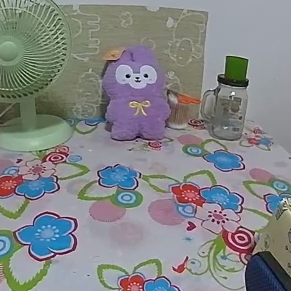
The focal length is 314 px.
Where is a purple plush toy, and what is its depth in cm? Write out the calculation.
Location: (135, 96)
Edge pixels: (105, 97), (166, 91)
Span in the image = sqrt((166 - 105)**2 + (97 - 91)**2) = 61 px
Actual span ~ 13.5 cm
Depth = focal length * actual span / span in the image = 314 * 13.5 / 61 = 69.5 cm
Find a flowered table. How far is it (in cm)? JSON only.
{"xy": [91, 212], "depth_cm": 44.3}
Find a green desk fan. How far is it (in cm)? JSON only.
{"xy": [13, 63], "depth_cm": 49.0}
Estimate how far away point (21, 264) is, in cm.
34.6
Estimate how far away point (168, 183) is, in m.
0.512
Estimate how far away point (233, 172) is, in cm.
54.6
